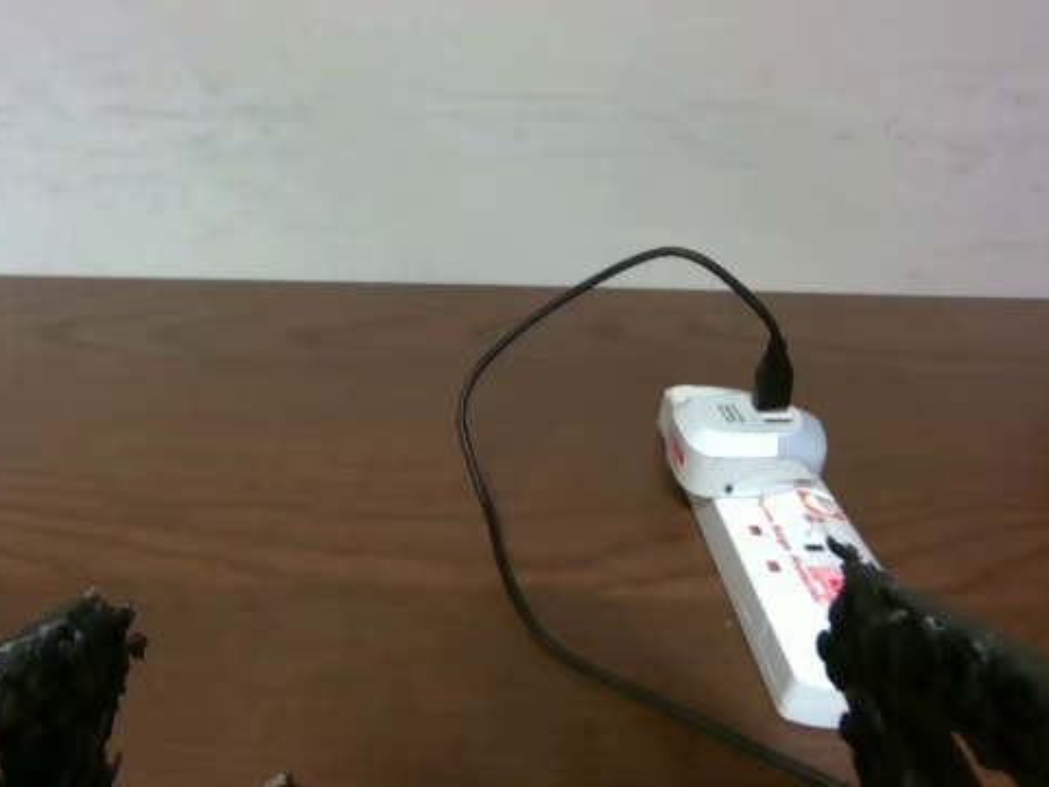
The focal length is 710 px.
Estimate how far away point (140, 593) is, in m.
0.314
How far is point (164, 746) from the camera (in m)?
0.254
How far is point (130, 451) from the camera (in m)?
0.401
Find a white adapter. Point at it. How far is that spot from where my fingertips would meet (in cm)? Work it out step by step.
Where the fingertips would meet: at (453, 651), depth ≈ 9.5 cm
White adapter: at (746, 455), depth ≈ 32.9 cm
Forward = object depth - fingertip depth = 32.9 - 9.5 = 23.4 cm
Right of the fingertips ≈ 13.6 cm
Down from the fingertips ≈ -0.4 cm
Straight-line distance = √(forward² + right² + down²) = √(23.4² + 13.6² + (-0.4)²) = 27.1 cm
